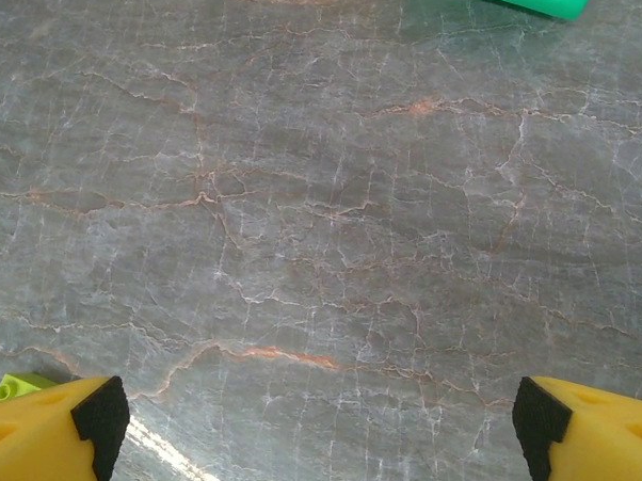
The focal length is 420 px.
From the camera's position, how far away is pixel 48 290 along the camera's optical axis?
0.27m

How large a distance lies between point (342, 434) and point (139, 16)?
0.33 meters

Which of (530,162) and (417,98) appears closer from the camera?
(530,162)

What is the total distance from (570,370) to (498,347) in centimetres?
3.6

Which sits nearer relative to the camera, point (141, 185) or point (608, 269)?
point (608, 269)

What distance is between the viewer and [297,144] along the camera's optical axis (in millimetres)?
270

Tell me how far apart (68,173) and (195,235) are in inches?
4.31

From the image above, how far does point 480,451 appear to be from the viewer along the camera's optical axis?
0.21 m

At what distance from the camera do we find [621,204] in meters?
0.23

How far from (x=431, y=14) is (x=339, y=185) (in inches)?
5.45

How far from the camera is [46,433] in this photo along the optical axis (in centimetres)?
6.7

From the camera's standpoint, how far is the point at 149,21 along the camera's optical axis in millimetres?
315

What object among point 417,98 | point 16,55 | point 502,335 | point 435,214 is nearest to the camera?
point 502,335

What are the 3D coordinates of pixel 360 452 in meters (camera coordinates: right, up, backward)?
(0.021, -0.111, -0.218)

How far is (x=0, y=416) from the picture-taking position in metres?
0.07

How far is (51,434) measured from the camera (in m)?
0.07

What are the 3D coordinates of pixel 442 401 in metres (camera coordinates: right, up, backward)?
(0.064, -0.085, -0.220)

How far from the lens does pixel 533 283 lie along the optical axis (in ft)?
0.75

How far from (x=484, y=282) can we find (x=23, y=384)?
0.27 metres

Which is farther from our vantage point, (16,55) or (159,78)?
(16,55)

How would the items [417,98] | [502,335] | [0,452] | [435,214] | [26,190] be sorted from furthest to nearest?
[26,190]
[417,98]
[435,214]
[502,335]
[0,452]

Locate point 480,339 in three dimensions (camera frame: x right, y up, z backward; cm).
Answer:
(8.6, -5.4, -22.5)

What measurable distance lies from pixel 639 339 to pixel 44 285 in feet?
1.15
